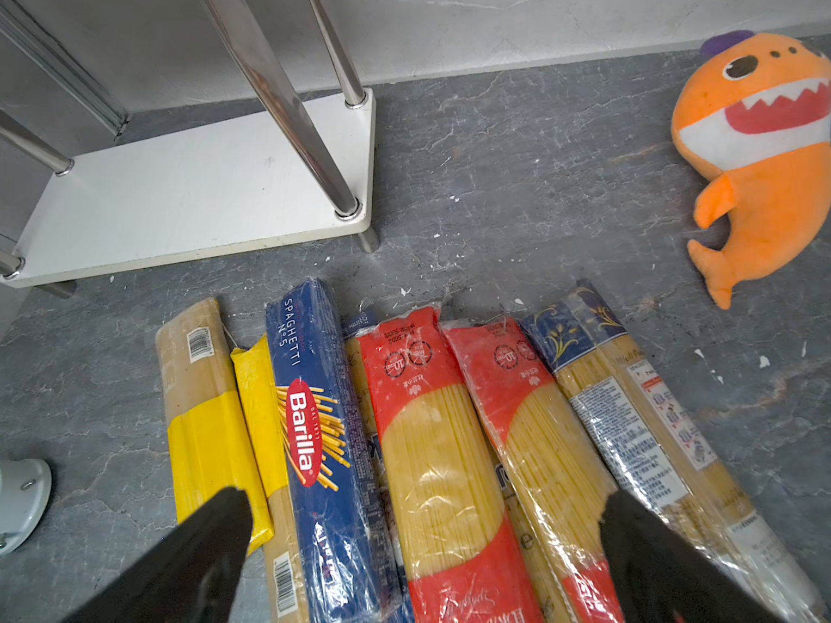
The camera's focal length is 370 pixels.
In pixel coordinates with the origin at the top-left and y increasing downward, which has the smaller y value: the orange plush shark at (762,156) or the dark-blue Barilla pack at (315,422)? the orange plush shark
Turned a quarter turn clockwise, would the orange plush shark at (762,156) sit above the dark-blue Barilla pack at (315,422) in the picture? no
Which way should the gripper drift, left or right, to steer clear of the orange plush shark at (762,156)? left
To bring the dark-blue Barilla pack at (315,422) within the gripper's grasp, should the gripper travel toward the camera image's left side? yes
